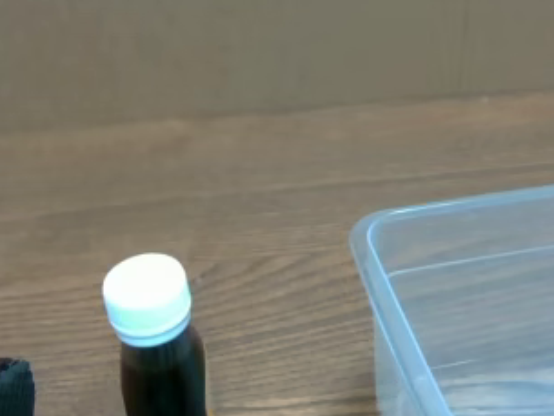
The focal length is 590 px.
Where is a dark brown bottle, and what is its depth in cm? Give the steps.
Position in the image: (148, 289)
Endpoints: (123, 390), (205, 375)
Span in the image = √((205 - 123)² + (390 - 375)²) = 83 px
True span ≈ 3.0 cm
Depth = focal length · true span / span in the image = 590 · 3.0 / 83 = 21.3 cm
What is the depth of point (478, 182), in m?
0.481
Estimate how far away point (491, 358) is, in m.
0.319
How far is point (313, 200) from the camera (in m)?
0.466
